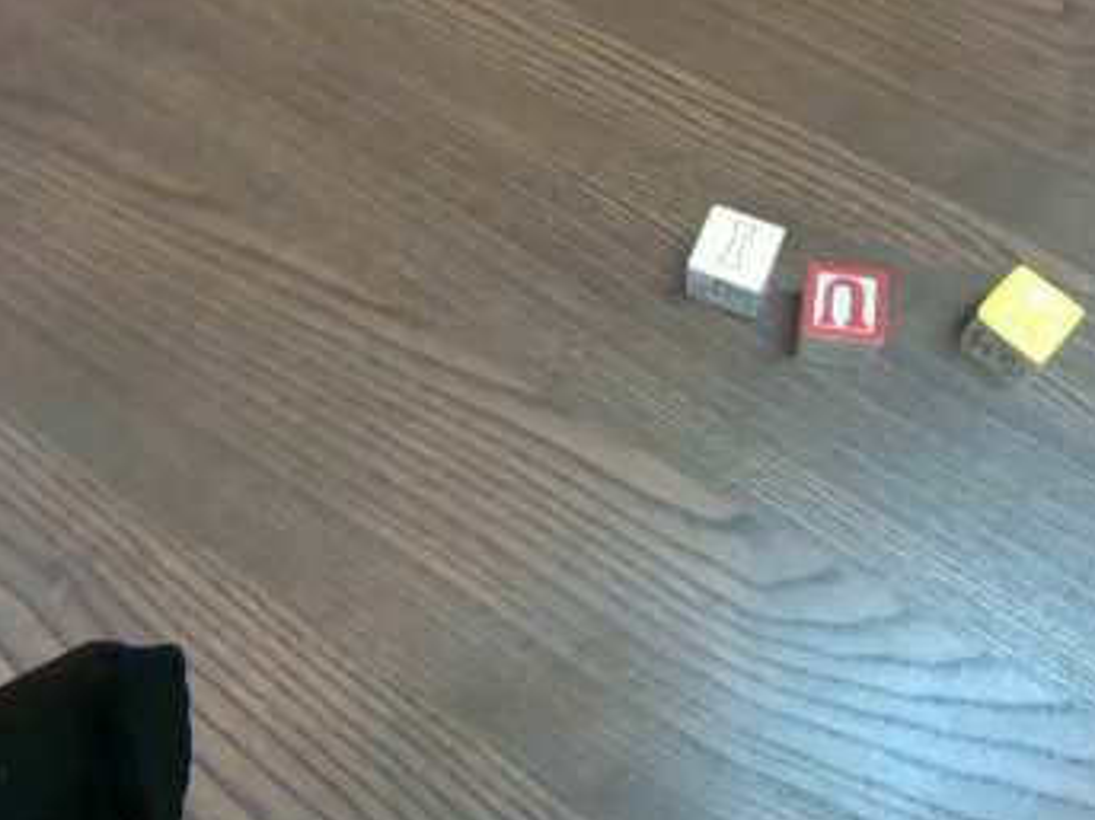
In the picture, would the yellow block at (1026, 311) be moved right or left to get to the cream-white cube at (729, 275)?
left
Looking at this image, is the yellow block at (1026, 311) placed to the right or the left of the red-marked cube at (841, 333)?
right
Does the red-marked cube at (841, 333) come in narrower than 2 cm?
nope
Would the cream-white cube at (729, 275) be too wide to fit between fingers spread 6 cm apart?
nope
